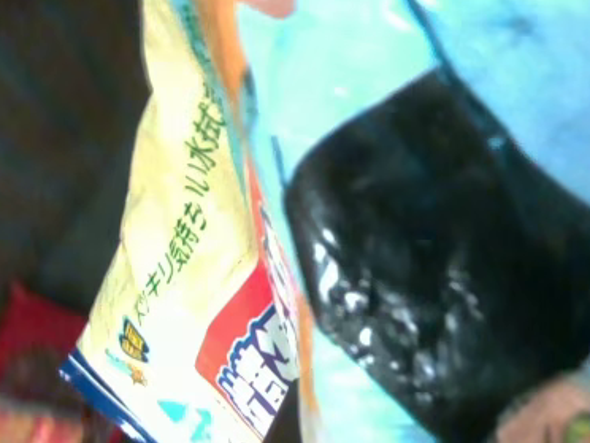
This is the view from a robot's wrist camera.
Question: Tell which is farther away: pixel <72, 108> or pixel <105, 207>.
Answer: pixel <105, 207>

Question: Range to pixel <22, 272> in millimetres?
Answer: 351

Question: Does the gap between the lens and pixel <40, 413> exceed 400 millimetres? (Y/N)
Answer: N

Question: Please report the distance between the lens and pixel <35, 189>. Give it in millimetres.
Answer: 323

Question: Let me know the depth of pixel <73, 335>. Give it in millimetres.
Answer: 342

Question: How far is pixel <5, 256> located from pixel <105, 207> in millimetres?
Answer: 69

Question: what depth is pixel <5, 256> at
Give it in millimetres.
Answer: 333

